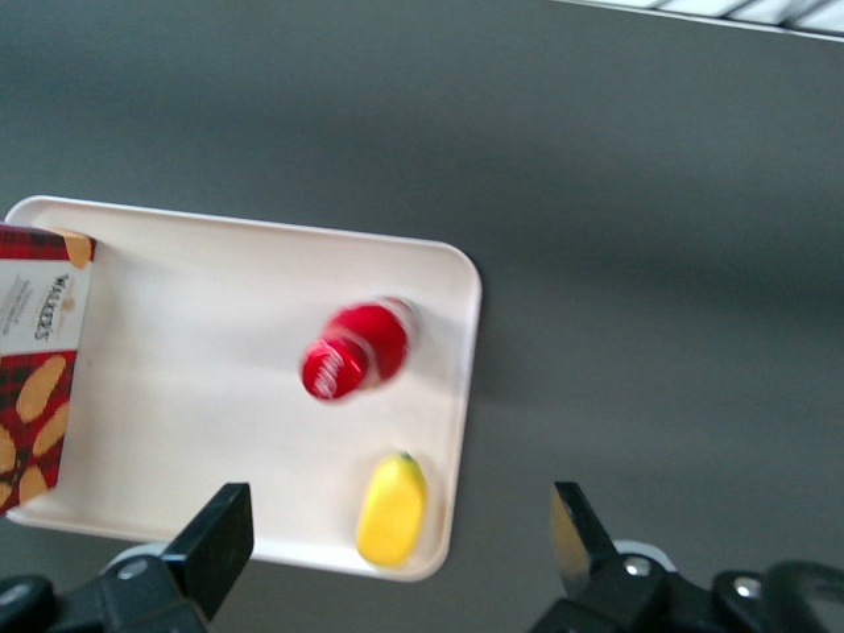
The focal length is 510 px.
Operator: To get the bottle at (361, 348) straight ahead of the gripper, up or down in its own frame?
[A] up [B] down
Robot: A
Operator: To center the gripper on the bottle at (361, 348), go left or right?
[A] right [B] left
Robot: B
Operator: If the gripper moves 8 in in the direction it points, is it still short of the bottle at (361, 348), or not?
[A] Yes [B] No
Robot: B
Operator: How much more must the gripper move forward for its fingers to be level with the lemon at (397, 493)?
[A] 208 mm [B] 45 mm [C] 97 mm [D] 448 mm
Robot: A
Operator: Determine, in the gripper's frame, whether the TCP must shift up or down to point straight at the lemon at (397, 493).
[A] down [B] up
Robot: A
